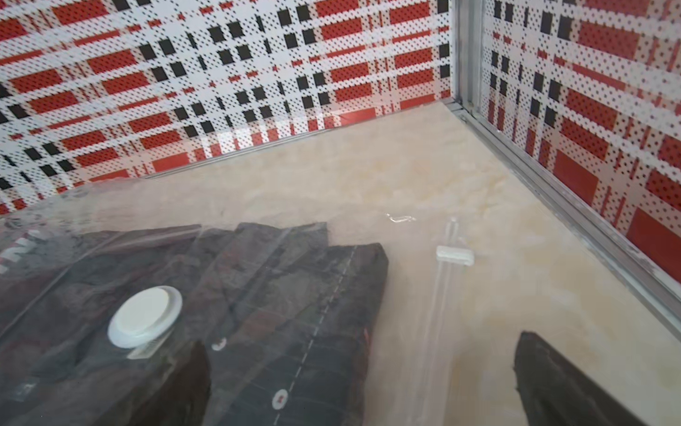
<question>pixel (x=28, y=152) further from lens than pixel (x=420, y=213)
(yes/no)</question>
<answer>yes</answer>
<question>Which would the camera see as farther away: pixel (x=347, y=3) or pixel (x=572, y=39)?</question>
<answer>pixel (x=347, y=3)</answer>
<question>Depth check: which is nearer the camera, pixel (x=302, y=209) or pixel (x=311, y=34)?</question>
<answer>pixel (x=302, y=209)</answer>
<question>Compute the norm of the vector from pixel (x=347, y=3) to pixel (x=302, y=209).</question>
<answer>roughly 12.2 inches</answer>
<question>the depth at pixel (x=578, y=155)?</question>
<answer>roughly 13.7 inches</answer>
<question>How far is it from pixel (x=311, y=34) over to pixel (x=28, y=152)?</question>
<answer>roughly 20.5 inches</answer>
